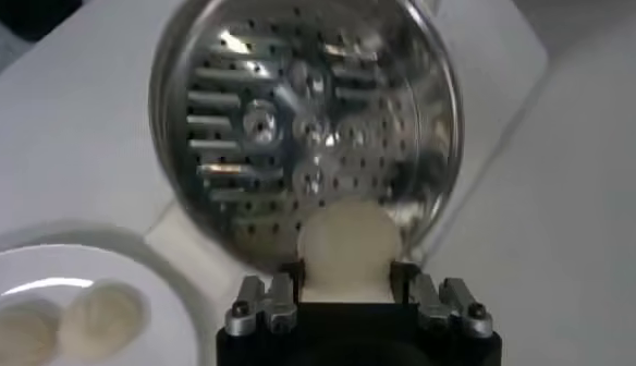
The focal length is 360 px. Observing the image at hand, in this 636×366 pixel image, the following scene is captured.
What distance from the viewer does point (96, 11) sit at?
0.436 metres

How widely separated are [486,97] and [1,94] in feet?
2.293

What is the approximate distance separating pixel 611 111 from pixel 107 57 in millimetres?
868

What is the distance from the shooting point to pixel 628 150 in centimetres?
56.6

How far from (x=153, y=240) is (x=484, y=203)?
548mm

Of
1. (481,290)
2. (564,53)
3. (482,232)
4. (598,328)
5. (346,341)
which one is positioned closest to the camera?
(346,341)

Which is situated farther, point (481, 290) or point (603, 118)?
point (603, 118)

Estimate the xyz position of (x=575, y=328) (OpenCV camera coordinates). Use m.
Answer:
(0.318, 0.179, 0.425)

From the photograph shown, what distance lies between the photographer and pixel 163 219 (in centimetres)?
46.4

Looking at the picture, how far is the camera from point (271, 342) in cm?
13.8

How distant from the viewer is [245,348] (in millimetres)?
135

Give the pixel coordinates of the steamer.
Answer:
(305,113)

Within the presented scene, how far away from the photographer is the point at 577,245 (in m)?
0.482

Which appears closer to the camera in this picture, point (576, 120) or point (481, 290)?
point (481, 290)

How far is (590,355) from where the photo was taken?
1.377 feet

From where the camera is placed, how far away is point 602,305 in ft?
1.379

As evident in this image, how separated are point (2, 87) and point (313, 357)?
478 mm

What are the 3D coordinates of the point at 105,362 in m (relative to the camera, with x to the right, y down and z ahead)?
(-0.259, 0.218, 0.437)
